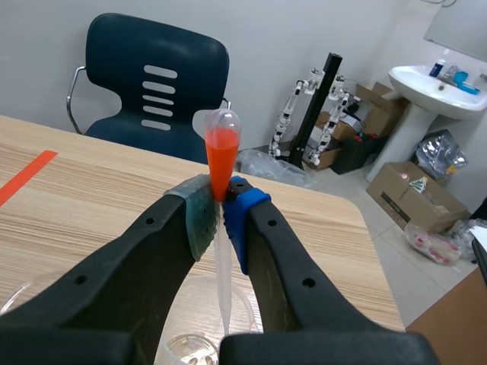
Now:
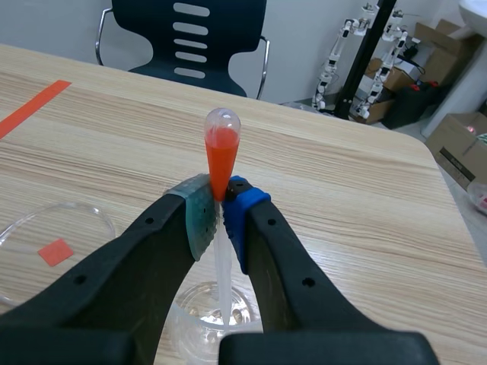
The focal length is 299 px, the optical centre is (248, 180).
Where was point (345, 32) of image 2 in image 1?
[297, 90]
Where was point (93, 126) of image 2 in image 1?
[81, 196]
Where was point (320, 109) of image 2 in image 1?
[276, 156]
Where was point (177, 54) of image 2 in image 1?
[145, 108]
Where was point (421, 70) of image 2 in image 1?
[362, 123]
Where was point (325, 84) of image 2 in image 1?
[280, 134]
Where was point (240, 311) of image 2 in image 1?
[210, 356]
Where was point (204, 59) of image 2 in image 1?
[170, 113]
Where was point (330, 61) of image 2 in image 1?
[284, 114]
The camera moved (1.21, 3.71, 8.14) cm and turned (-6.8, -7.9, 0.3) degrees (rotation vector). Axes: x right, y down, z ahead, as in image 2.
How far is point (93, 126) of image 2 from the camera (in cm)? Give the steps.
In image 1: (81, 196)
Lens distortion: small
With the camera's turn undone = (81, 196) rotated by (6.8, 7.9, -0.3) degrees = (131, 161)
Parallax in x = 131 − 93 = 38 px
Pixels from centre = 131 − 248 = -117 px
Depth = (focal length × move right − pixels from centre × move ahead) ÷ parallax = (299 × 1.21 − (-117) × 8.14) ÷ 38 = (361.79 − (-952.38)) ÷ 38 = 1314.17 ÷ 38 = 34.6 cm
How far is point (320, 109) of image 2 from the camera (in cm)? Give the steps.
In image 1: (276, 156)
Lens distortion: small
With the camera's turn undone = (276, 156) rotated by (6.8, 7.9, -0.3) degrees = (319, 118)
Parallax in y = 118 − 109 = 9 px, too small to triangulate
Estimated depth ≈ 163.4 cm
